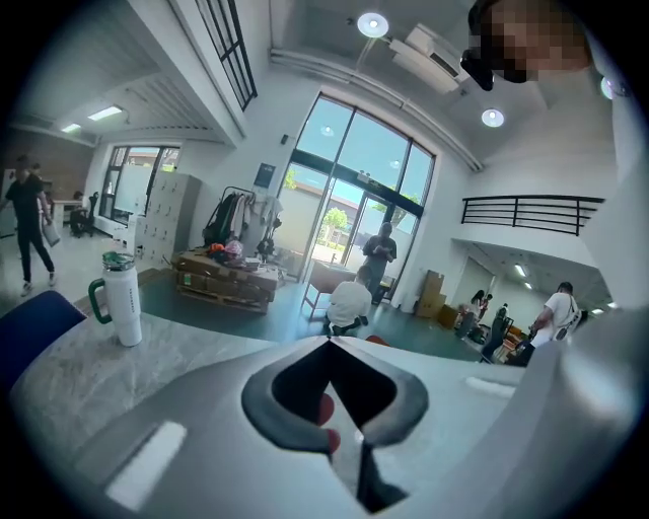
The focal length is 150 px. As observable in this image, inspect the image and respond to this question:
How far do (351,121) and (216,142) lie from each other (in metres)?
2.935

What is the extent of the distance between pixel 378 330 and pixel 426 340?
109.0 cm

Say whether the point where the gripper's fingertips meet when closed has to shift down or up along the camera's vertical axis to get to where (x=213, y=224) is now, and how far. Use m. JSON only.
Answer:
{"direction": "up", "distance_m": 0.691}

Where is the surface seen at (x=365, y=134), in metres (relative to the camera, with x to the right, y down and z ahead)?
(0.922, -2.992, 2.908)

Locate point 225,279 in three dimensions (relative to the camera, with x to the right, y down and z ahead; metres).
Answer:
(-1.161, 0.199, 1.585)

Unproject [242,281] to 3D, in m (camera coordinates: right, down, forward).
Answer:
(-0.966, 0.223, 1.649)

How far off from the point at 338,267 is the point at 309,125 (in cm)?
312.4

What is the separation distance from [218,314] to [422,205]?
15.364ft

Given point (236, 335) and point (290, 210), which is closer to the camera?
point (236, 335)

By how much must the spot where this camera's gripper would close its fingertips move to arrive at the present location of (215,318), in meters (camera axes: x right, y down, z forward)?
(-1.185, 0.552, 1.263)

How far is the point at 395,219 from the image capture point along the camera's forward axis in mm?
3476

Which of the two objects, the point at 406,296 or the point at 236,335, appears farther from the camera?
the point at 406,296

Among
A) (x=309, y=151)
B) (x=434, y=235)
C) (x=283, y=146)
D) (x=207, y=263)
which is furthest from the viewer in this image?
(x=434, y=235)

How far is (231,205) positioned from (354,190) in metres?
2.478

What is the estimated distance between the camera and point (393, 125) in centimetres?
284.3

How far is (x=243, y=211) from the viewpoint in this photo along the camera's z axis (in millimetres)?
2241

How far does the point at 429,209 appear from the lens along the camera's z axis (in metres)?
3.286

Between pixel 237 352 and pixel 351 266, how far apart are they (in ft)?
10.703

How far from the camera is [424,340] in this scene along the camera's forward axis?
237.9 cm

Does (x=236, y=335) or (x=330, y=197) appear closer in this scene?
(x=236, y=335)

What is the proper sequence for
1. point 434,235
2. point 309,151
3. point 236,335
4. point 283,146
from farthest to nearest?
1. point 434,235
2. point 309,151
3. point 283,146
4. point 236,335

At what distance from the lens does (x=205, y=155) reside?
218.1cm

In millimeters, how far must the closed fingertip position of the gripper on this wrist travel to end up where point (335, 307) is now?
1634

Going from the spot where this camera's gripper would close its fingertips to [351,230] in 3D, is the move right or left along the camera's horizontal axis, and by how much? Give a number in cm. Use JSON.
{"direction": "right", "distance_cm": 56.2}

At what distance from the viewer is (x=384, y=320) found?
8.994 ft

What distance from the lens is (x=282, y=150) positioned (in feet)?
8.161

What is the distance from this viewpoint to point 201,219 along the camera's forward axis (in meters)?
2.450
